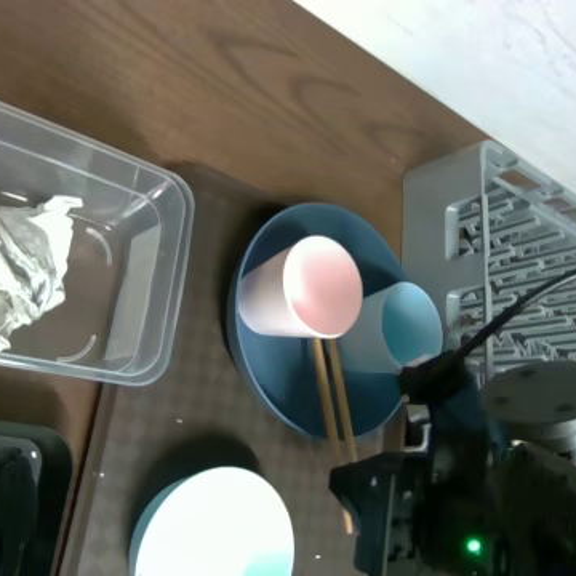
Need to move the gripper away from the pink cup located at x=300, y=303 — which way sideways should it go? left
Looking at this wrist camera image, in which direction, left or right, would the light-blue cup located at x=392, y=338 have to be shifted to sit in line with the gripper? left
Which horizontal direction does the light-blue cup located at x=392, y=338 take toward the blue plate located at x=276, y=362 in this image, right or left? left
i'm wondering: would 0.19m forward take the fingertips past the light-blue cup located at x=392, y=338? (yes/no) No
